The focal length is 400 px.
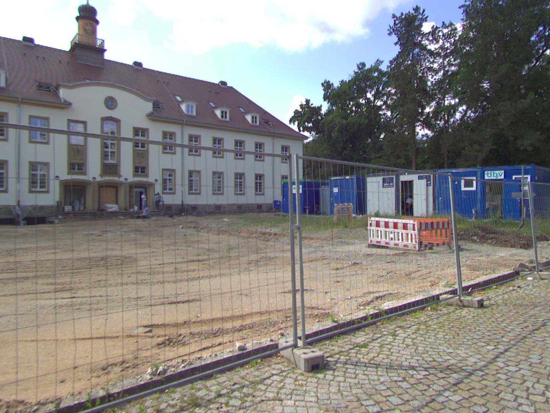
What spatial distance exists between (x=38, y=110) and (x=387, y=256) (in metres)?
31.9

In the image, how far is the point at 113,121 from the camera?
36.7m

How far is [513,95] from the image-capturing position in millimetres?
37057

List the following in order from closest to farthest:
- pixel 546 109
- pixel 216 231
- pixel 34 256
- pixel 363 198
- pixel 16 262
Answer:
pixel 16 262, pixel 34 256, pixel 216 231, pixel 363 198, pixel 546 109

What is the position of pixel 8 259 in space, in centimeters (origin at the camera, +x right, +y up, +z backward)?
(-873, -166, -1275)

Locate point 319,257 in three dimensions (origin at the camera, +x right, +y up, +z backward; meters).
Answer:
(1.44, -1.60, -13.06)

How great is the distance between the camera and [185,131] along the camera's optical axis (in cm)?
4124

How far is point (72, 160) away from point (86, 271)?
88.3 feet

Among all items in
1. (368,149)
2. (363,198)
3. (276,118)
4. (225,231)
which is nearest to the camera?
(225,231)

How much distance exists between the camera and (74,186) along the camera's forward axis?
3656cm

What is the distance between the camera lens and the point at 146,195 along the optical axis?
39202mm

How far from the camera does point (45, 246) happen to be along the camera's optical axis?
16147 mm

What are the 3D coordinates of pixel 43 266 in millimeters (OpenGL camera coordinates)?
(-6733, -1690, -11374)

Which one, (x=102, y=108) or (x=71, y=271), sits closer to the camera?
(x=71, y=271)

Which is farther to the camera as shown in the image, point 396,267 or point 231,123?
point 231,123

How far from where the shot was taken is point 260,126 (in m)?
48.1

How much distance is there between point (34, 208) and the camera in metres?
32.5

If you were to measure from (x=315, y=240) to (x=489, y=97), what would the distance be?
3221 cm

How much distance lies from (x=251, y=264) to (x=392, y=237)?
6.98m

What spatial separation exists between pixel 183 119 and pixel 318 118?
40.1 m

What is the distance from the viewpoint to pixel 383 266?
439 inches

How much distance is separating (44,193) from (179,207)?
12544 millimetres

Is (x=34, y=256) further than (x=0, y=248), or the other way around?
(x=0, y=248)
